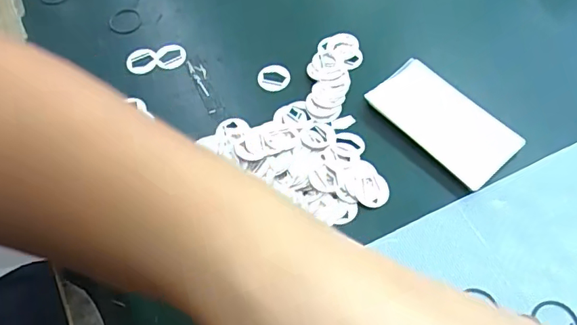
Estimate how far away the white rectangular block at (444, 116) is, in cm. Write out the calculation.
Edge pixels: (391, 75), (501, 167)
Physical size: about 7.6 cm
Size in pixels = sqrt((501 - 391)^2 + (167 - 75)^2) = 143 px
Focal length: about 520 px
Distance = focal length * physical size / size in pixels = 520 * 7.6 / 143 = 27.6 cm
